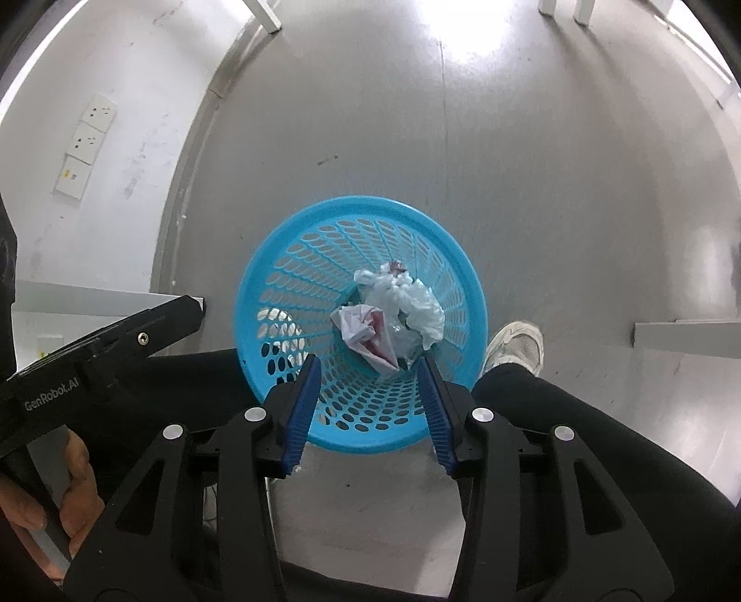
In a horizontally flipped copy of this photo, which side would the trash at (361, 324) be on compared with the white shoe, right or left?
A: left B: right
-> B
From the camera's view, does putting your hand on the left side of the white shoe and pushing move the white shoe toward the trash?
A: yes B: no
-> B
